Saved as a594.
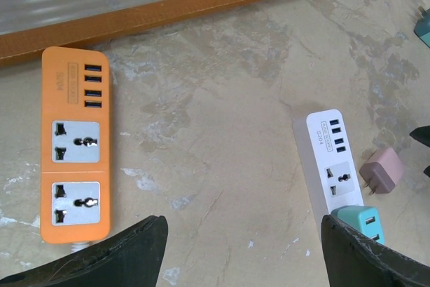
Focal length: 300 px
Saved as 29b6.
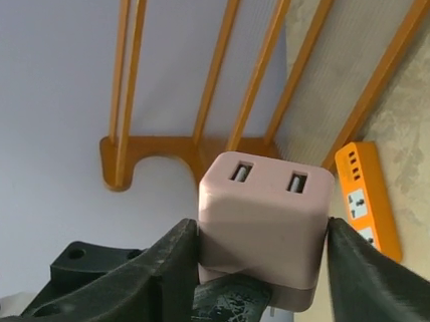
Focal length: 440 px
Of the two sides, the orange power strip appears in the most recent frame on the right.
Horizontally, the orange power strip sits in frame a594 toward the left.
